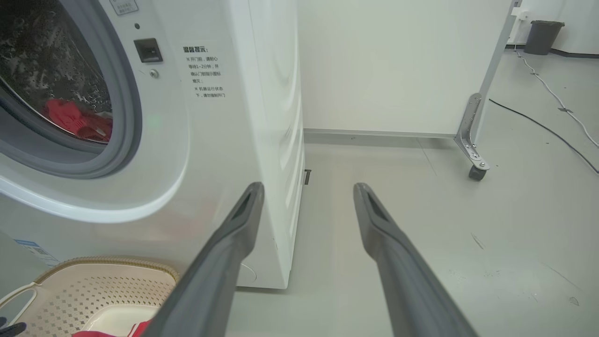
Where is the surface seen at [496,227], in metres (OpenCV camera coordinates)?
(0.501, 0.155, 0.568)

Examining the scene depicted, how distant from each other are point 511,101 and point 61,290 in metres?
1.814

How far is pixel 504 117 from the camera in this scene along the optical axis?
40.70 inches

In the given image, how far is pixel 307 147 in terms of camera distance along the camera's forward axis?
89.3 cm

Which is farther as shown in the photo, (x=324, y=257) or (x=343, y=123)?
(x=343, y=123)

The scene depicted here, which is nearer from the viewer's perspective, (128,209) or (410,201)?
(128,209)

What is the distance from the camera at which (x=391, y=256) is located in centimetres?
7.0

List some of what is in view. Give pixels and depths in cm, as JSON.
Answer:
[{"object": "dark bin", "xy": [543, 36], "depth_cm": 194.1}, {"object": "pale wall", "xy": [398, 61], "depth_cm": 67.5}, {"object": "castor", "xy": [477, 173], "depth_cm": 69.5}]

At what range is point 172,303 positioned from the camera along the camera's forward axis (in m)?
0.055

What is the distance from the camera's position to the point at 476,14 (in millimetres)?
575

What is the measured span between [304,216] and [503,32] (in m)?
0.724

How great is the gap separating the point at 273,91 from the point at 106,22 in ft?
0.577

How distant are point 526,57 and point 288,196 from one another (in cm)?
257.3

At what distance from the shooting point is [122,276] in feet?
1.300

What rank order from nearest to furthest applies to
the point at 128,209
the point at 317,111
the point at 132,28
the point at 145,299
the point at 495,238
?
1. the point at 132,28
2. the point at 128,209
3. the point at 145,299
4. the point at 495,238
5. the point at 317,111

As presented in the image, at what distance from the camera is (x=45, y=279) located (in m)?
0.355

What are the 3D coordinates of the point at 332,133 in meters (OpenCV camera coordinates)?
(0.128, -0.124, 0.865)

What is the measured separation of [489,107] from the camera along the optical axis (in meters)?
1.126
